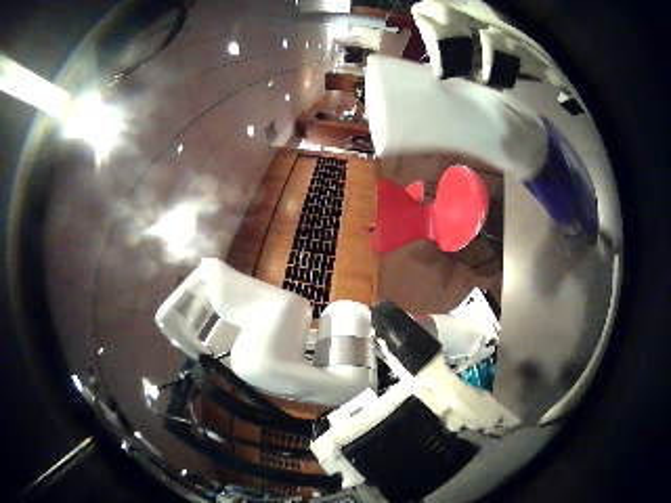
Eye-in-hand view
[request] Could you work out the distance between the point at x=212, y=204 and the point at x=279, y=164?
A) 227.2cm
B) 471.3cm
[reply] A
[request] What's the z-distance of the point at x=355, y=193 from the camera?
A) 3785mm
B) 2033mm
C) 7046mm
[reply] A
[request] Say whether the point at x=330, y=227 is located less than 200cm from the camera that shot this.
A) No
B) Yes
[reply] A
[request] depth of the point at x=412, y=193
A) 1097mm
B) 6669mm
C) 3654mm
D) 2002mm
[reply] A
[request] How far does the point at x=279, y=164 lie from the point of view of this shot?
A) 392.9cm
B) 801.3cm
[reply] A
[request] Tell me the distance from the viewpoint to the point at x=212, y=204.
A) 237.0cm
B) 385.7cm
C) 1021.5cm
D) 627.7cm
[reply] A
